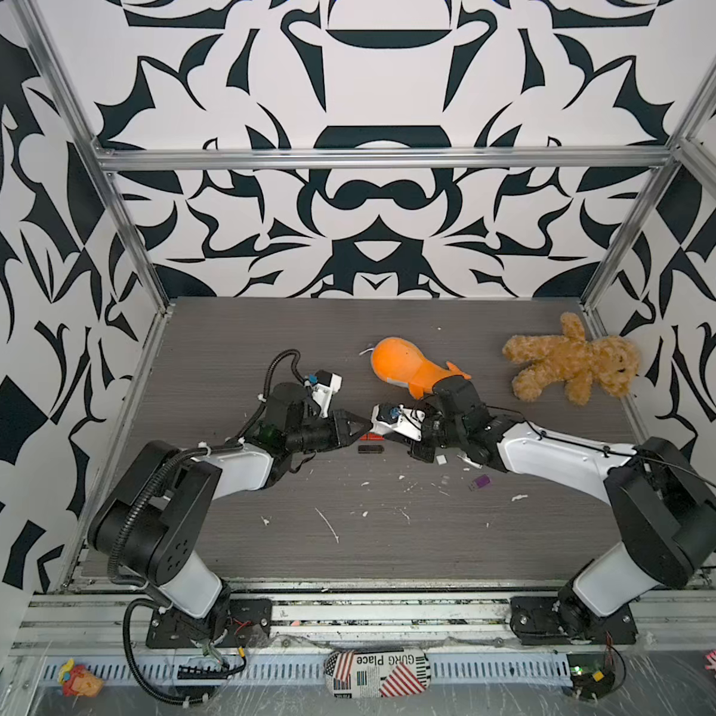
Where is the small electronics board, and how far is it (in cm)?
(588, 671), 72.5 cm
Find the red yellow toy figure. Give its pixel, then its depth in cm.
(74, 679), 67.8 cm
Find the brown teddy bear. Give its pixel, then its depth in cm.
(609, 364), 100.0 cm
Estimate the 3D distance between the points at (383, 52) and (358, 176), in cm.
24.5
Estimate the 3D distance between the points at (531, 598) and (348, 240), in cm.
84.2
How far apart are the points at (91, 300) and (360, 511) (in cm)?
71.4
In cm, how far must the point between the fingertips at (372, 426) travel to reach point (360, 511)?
16.6
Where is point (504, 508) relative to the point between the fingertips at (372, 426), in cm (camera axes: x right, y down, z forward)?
25.7, 16.0, 0.5
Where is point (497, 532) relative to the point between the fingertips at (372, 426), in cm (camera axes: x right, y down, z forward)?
23.7, 19.7, -2.1
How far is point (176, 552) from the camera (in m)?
0.46
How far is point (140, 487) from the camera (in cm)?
48.1
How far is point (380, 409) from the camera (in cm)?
77.0
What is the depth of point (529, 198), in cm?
103.6
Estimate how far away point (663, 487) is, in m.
0.52
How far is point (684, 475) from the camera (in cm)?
47.9
